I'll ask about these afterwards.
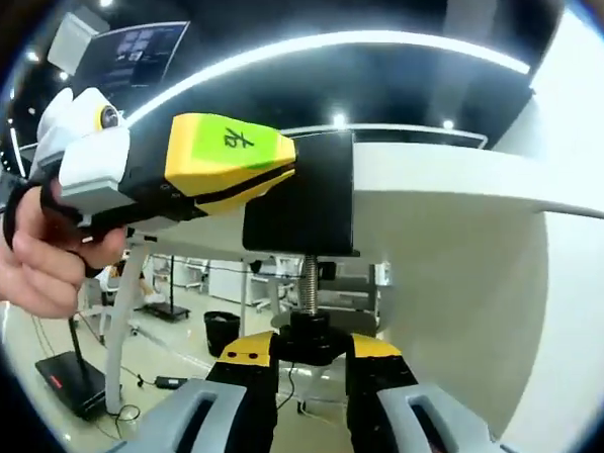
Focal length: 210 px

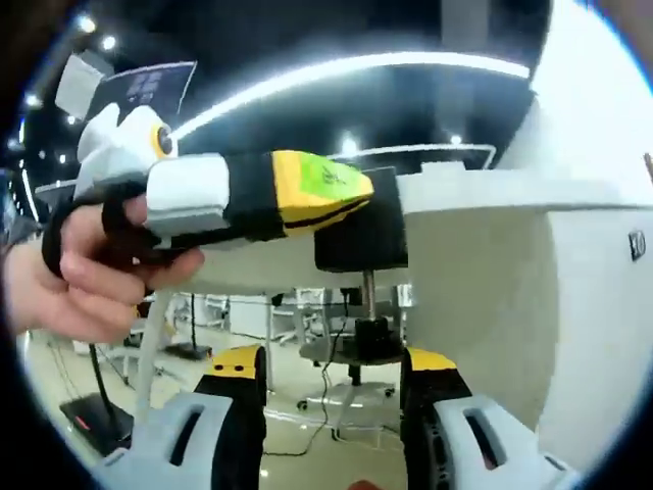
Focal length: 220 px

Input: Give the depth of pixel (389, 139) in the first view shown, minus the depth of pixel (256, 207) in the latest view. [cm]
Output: 317.0 centimetres.
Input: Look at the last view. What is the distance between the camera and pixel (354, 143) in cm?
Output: 309.1 centimetres.
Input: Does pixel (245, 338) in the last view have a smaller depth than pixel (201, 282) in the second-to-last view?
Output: Yes.
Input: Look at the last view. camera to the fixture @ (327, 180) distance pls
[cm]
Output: 8.4 centimetres.
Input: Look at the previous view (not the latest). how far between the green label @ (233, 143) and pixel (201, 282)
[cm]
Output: 329.1 centimetres.
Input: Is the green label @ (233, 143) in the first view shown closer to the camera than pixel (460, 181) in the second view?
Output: Yes.
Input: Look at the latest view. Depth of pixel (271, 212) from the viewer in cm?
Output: 7.5 centimetres.
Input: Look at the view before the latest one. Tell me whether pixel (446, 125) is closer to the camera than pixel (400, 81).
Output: No.
